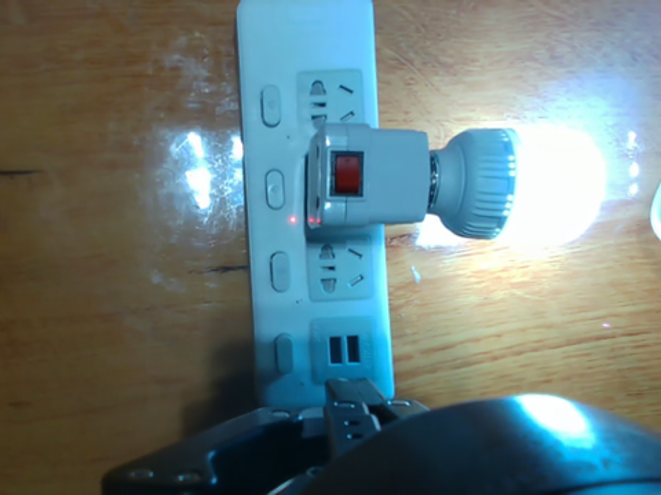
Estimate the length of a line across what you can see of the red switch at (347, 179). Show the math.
Physical span ≈ 1.6 cm
Edges: (347, 156), (347, 194)
Apparent span = 194 − 156 = 38 px
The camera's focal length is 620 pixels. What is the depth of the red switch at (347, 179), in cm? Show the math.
Depth = focal length × physical span ÷ apparent span = 620 × 1.6 ÷ 38 = 26.1 cm
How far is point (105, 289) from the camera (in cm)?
34.5
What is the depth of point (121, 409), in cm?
34.6
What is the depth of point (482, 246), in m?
0.35
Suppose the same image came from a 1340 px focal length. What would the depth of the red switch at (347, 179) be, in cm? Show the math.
Depth = focal length × physical span ÷ apparent span = 1340 × 1.6 ÷ 38 = 56.4 cm
